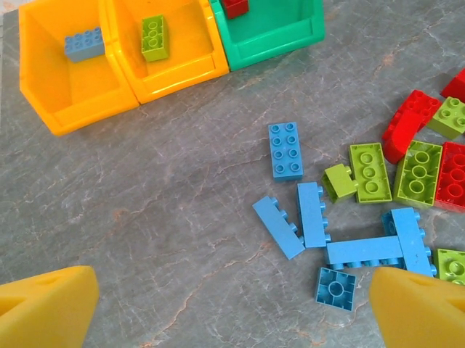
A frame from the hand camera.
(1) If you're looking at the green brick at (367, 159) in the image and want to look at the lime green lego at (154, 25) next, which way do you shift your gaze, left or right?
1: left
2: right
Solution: 1
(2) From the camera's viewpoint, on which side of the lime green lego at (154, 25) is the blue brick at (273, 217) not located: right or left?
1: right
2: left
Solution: 2
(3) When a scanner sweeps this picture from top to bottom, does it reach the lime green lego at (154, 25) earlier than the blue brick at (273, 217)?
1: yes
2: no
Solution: 1
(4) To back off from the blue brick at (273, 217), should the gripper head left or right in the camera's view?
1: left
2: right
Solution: 1
